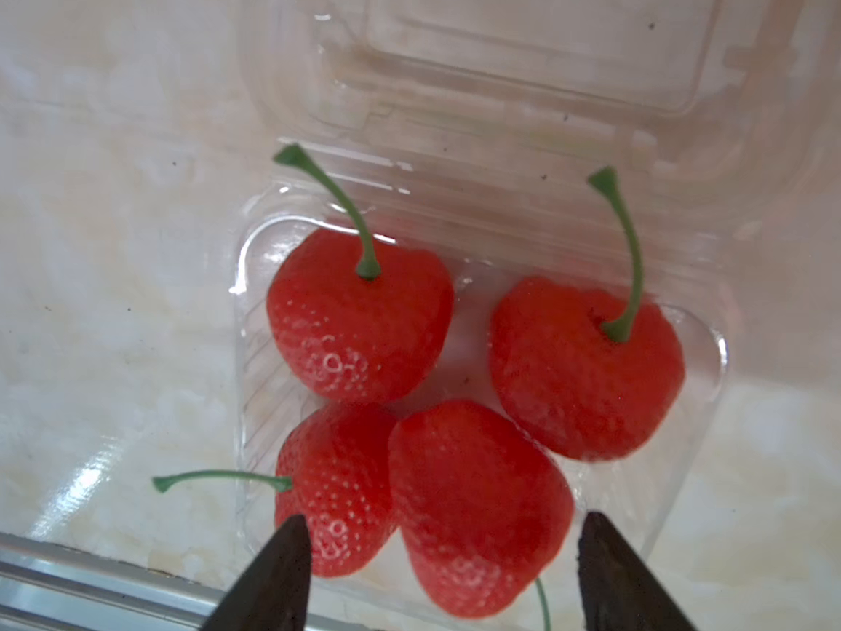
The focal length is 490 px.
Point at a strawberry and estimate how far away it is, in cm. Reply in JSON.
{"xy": [482, 497], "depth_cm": 10.1}
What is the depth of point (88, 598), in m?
0.205
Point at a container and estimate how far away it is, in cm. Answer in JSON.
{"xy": [521, 15], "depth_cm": 10.4}
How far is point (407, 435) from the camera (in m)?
0.112
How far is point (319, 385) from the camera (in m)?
0.108
